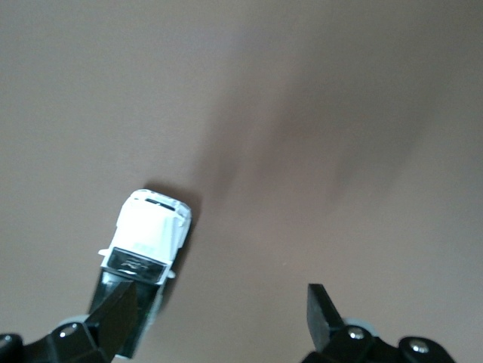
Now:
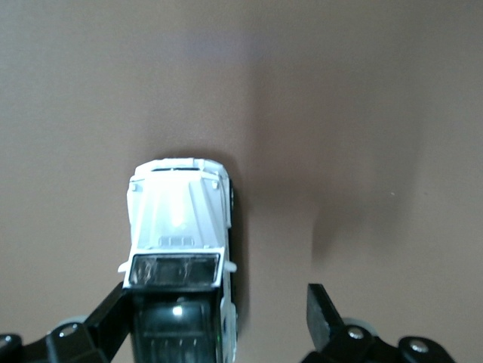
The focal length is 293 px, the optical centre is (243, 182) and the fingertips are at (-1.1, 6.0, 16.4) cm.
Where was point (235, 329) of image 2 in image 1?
[157, 311]
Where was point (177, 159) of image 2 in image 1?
[163, 197]
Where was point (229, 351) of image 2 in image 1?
[148, 323]
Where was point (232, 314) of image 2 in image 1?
[158, 302]
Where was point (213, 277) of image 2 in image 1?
[158, 278]
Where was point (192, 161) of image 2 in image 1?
[172, 201]
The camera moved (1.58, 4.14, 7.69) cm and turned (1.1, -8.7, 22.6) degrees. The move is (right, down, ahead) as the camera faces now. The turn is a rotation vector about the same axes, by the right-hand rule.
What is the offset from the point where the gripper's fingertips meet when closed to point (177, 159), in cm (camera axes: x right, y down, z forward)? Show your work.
Match in image 1: (163, 197)
Lens distortion: small
Without the rotation = (163, 197) rotated by (-1.1, 8.7, -22.6) degrees = (221, 222)
Shift in y = 222 - 159 = 63 px
Pixels from centre = 222 - 182 = 40 px
Depth = (focal length * move down - pixels from centre * move ahead) / shift = (293 * 4.14 - 40 * 7.69) / 63 = (1213.02 - 307.6) / 63 = 905.42 / 63 = 14.4 cm
Right of the camera = (x - centre x) * depth / focal length = (177 - 243) * 14.4 / 293 = -3.2 cm
Down from the camera = (y - centre y) * depth / focal length = (159 - 182) * 14.4 / 293 = -1.1 cm
Offset = (right, down, depth) - fingertips = (-3.2, -1.1, 14.4) - (-1.1, 6.0, 16.4) = (-2.1, -7.1, -2.0) cm
Between the fingers? no
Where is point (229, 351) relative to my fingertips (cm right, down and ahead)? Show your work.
Match in image 1: (148, 323)
Lens distortion: small
Without the rotation = (148, 323) rotated by (-1.1, 8.7, -22.6) degrees = (254, 344)
Shift in x = 254 - 229 = 25 px
Pixels from centre = 254 - 243 = 11 px
Depth = (focal length * move right - pixels from centre * move ahead) / shift = (293 * 1.58 - 11 * 7.69) / 25 = (462.94 - 84.59) / 25 = 378.35 / 25 = 15.1 cm
Right of the camera = (x - centre x) * depth / focal length = (229 - 243) * 15.1 / 293 = -0.7 cm
Down from the camera = (y - centre y) * depth / focal length = (351 - 182) * 15.1 / 293 = 8.7 cm
Offset = (right, down, depth) - fingertips = (-0.7, 8.7, 15.1) - (-1.1, 6.0, 16.4) = (0.4, 2.7, -1.3) cm
Between the fingers? no
